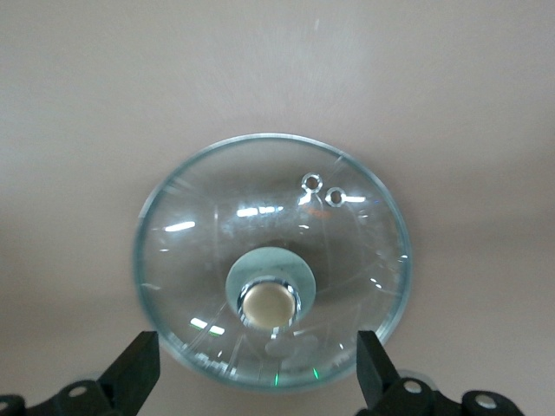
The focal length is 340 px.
[INFO] depth to the lid at (200,235): 28 cm
[INFO] width of the lid at (200,235): 24 cm
